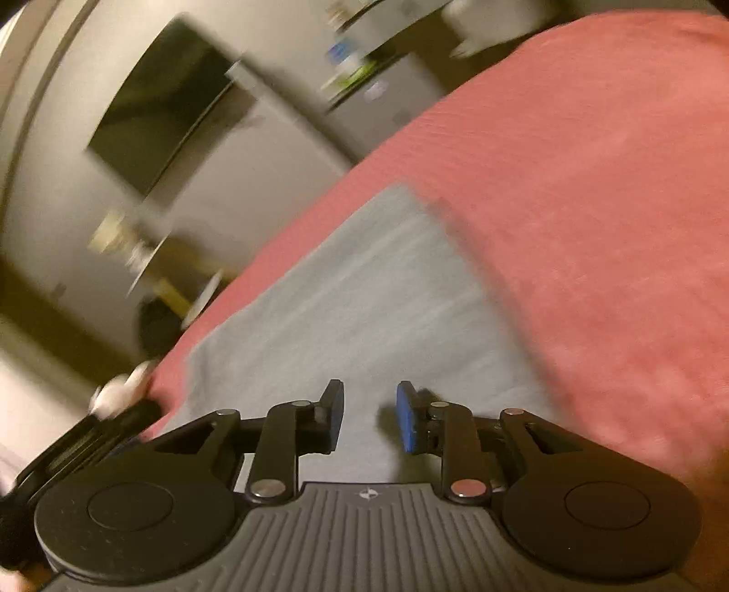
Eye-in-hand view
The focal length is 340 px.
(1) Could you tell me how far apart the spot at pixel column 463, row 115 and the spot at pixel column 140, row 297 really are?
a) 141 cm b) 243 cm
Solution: b) 243 cm
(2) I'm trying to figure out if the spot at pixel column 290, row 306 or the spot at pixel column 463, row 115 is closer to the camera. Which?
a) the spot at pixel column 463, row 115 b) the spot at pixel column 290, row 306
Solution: b) the spot at pixel column 290, row 306
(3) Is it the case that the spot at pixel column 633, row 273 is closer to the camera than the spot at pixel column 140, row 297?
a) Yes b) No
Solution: a) Yes
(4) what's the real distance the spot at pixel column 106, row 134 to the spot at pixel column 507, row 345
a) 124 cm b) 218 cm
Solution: b) 218 cm
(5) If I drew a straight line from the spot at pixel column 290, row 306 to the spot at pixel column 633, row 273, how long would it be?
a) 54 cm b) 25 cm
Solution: b) 25 cm
